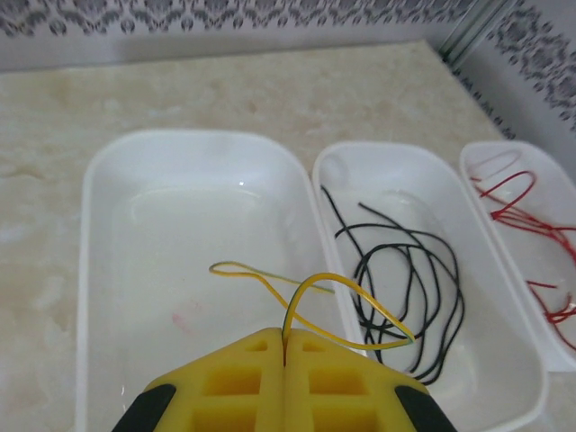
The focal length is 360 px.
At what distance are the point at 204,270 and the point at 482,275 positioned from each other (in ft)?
0.818

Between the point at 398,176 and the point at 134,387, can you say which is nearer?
the point at 134,387

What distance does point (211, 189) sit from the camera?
324 mm

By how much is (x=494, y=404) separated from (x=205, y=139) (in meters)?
0.315

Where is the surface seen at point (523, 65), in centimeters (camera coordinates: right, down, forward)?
(38.4, -24.4, 55.6)

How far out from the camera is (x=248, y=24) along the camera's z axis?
0.403 meters

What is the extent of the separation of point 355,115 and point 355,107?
0.016 m

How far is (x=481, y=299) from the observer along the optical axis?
32.2cm

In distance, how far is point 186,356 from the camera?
0.842 ft

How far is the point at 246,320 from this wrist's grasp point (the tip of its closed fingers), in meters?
0.196

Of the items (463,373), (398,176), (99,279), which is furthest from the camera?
(398,176)

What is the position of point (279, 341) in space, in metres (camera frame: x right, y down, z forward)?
(-0.001, 0.029, 0.083)

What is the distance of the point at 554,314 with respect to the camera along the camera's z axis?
14.83 inches

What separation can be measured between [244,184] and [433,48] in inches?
19.54

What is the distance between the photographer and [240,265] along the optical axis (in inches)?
11.87

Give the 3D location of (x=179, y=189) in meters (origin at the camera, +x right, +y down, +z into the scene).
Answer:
(-0.091, -0.026, 0.314)

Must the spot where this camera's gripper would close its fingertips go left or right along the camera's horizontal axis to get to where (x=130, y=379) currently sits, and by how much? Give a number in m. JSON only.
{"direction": "left", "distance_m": 0.104}

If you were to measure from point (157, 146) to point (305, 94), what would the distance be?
22.7 cm

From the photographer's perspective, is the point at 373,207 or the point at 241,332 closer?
the point at 241,332

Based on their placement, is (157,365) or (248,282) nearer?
(157,365)

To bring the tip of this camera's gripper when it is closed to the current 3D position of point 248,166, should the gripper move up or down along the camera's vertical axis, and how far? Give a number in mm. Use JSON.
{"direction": "up", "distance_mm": 81}

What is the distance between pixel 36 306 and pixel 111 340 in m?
0.059

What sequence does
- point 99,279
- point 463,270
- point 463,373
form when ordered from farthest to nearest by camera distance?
point 463,270 > point 463,373 > point 99,279

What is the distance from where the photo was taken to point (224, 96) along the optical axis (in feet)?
1.284

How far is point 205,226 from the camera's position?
1.012ft

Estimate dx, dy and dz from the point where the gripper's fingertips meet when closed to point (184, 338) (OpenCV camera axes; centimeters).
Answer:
(-7.3, 5.5, 16.8)

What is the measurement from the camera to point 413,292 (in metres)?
0.344
